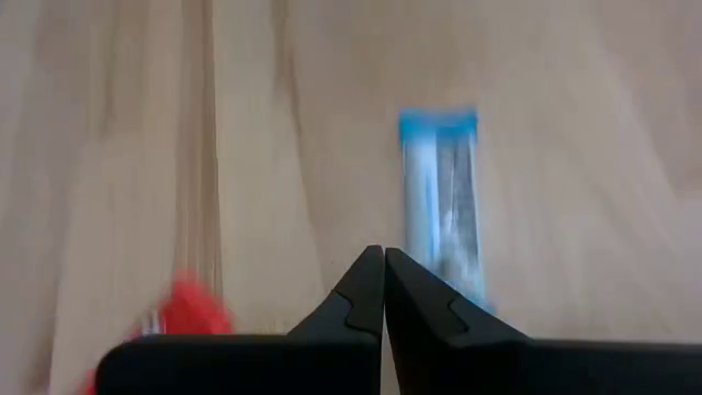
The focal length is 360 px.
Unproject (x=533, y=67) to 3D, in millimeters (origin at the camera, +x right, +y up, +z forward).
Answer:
(80, 59, 158)

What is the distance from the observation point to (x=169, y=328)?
0.497 ft

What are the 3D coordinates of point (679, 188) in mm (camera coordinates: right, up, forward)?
(121, 4, 131)

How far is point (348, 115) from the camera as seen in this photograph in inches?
6.80

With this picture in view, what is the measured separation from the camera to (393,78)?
0.173 metres

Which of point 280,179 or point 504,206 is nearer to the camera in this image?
point 504,206

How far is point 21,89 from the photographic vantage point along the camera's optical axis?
0.238 metres

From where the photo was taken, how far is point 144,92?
0.210 meters

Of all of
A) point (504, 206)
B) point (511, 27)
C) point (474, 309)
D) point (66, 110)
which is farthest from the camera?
point (66, 110)

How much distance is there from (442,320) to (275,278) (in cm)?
10.7

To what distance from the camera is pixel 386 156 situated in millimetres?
162

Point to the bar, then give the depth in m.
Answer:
(441, 198), 0.150 m

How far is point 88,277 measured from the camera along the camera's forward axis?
180 mm

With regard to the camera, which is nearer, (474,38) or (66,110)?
(474,38)

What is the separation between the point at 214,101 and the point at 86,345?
13.7 cm

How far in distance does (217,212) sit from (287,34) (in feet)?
0.346

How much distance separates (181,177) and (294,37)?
9.7cm

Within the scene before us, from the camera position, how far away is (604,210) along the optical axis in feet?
0.440
